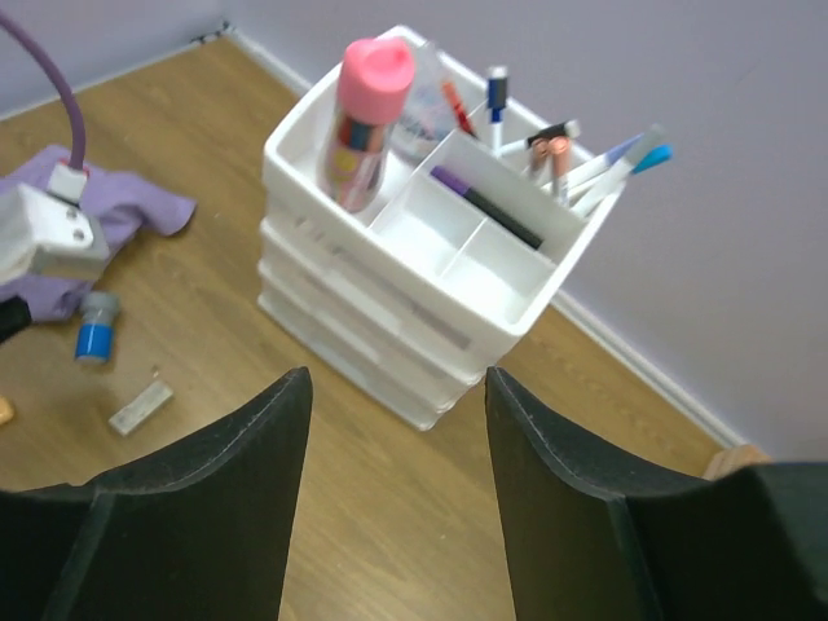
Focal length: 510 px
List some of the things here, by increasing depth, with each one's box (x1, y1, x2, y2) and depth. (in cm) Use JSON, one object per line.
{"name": "pink-capped bottle", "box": [320, 38, 415, 212], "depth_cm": 28.7}
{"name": "white plastic organizer", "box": [259, 66, 622, 431], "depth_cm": 37.8}
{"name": "blue pen", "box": [486, 66, 507, 157], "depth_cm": 38.9}
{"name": "clear plastic bag", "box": [391, 41, 457, 164], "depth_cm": 40.6}
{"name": "purple marker", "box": [431, 166, 543, 250], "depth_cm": 40.8}

